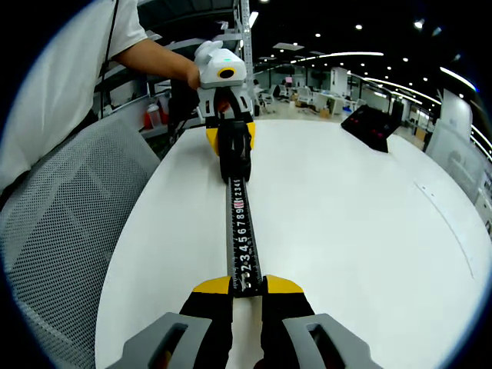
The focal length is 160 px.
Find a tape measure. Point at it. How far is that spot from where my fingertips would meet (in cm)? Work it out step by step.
Where the fingertips would meet: pixel (253, 269), depth ≈ 12.5 cm
Tape measure: pixel (243, 267), depth ≈ 12.4 cm
Forward = object depth - fingertip depth = 12.4 - 12.5 = -0.1 cm
Right of the fingertips ≈ -0.8 cm
Down from the fingertips ≈ -0.3 cm
Total distance = √(forward² + right² + down²) = √((-0.1)² + (-0.8)² + (-0.3)²) = 0.9 cm
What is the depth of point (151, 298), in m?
0.11
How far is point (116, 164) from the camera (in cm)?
23.2
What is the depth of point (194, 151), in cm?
37.0
